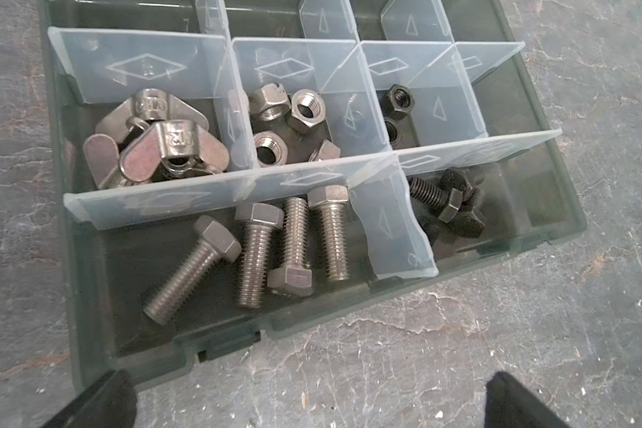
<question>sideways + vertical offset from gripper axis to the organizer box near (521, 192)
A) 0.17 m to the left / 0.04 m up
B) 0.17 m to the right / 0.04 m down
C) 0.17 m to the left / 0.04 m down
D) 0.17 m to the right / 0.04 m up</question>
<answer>B) 0.17 m to the right / 0.04 m down</answer>
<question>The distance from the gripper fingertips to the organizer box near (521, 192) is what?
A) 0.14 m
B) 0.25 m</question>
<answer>B) 0.25 m</answer>
